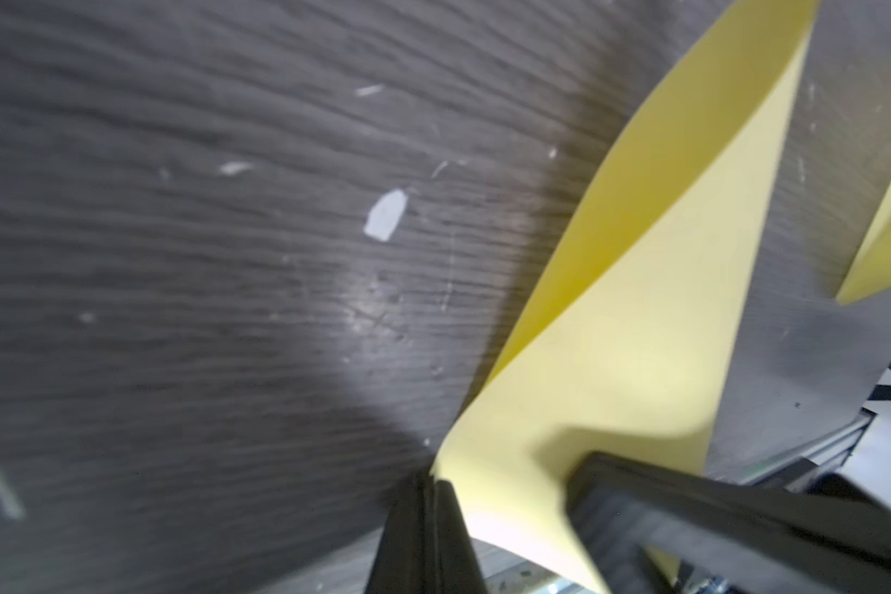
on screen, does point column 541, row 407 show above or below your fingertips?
above
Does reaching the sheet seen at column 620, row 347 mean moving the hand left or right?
right
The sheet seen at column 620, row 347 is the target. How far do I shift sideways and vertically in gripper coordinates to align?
right by 4.6cm / up by 4.3cm
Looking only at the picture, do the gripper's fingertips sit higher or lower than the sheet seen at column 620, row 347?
lower
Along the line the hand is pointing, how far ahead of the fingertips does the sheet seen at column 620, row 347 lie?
0.5cm
